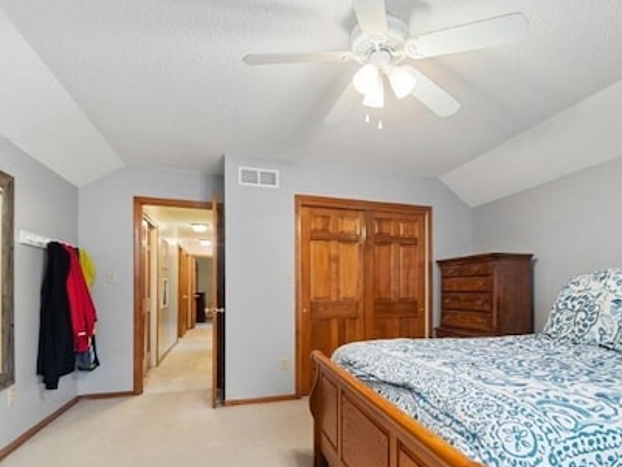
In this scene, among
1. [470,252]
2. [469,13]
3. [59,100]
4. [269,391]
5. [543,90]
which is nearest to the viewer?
[469,13]

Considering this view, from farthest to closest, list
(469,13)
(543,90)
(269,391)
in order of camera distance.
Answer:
1. (269,391)
2. (543,90)
3. (469,13)

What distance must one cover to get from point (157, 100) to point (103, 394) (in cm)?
298

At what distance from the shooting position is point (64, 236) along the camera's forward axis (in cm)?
390

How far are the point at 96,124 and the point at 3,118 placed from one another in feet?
2.11

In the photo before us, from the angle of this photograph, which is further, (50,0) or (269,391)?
(269,391)

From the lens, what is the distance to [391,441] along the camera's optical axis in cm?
123

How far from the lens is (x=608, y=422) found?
0.86 m

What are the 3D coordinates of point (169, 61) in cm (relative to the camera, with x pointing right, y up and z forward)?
(-76, 94, 246)

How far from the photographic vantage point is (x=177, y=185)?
14.8 ft

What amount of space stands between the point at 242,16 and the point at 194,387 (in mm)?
3835

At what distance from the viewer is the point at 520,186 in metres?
3.75

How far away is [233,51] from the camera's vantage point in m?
2.32

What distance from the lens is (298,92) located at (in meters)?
2.71

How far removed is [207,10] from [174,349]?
6620 millimetres

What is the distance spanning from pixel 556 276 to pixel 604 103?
1491 mm

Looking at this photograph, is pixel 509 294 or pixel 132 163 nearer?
pixel 509 294

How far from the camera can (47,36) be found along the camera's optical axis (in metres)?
2.30

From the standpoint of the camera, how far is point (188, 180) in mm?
4570

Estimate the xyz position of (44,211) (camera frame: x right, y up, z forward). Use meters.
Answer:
(-2.13, 0.13, 3.55)

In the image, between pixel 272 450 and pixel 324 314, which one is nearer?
pixel 272 450

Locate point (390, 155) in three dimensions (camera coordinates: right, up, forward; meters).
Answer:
(0.80, 0.73, 3.84)

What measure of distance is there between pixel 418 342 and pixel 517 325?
5.29 feet
